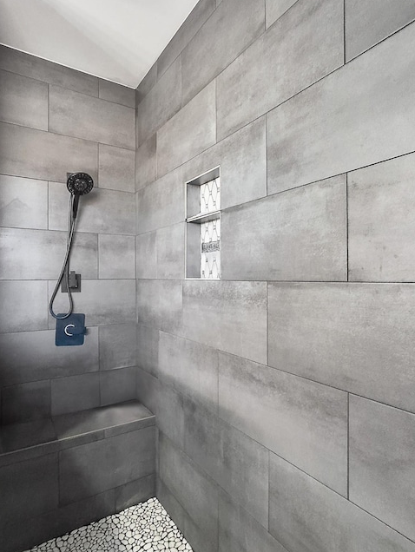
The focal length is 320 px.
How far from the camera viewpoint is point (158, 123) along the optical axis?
188 cm

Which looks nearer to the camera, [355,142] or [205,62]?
[355,142]

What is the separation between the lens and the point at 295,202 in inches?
40.1

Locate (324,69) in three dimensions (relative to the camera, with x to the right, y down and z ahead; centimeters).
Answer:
(33, -59, 92)

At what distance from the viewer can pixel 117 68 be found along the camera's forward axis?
1.98 m

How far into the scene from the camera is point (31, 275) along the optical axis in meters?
1.83

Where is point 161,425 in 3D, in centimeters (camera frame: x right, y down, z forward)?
(-27, 85, 186)

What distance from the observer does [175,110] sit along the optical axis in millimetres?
1697

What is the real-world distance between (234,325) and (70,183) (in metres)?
1.30

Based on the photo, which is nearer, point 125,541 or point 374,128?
point 374,128

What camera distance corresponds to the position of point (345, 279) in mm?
883

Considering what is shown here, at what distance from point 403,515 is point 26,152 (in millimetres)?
2226

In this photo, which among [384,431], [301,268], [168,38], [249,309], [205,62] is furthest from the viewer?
[168,38]

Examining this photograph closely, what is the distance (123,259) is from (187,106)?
3.40 ft

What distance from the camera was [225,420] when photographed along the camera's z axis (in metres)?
1.35

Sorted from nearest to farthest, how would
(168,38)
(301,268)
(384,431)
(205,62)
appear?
1. (384,431)
2. (301,268)
3. (205,62)
4. (168,38)

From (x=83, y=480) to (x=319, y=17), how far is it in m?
2.21

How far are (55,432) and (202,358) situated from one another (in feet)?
3.13

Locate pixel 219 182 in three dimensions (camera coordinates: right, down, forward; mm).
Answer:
(51, -431, 1469)

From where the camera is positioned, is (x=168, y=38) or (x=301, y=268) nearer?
(x=301, y=268)

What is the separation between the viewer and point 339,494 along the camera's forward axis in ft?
2.97

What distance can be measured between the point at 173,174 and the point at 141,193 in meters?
0.46

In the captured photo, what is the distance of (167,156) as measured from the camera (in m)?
1.77
